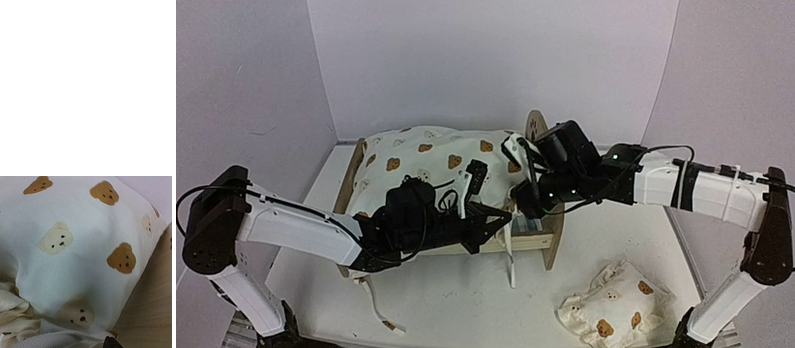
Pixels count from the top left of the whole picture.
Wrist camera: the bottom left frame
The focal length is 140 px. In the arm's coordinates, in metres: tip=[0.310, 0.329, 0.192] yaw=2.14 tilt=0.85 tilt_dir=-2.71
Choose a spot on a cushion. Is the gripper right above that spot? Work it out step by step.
Cushion: at (63, 258)
Spot straight below the gripper: (66, 343)
Gap right in the image ≈ -0.002 m
Gap up in the image ≈ 0.080 m
Image right, in the arm's axes = (cos(yaw), sin(yaw)) = (cos(2.14), sin(2.14)) = (-0.539, 0.842)
Image up, in the arm's axes = (-sin(yaw), cos(yaw)) = (-0.842, -0.539)
Move = gap right × image right + gap up × image up = -0.002 × (-0.539, 0.842) + 0.080 × (-0.842, -0.539) = (-0.066, -0.045) m
Goal = tip + move = (0.310, 0.329) + (-0.066, -0.045) = (0.244, 0.284) m
Length of the move = √((-0.066)² + (-0.045)²) = 0.080 m
Lined up (within 0.02 m)? 0.080 ≥ 0.02, so no
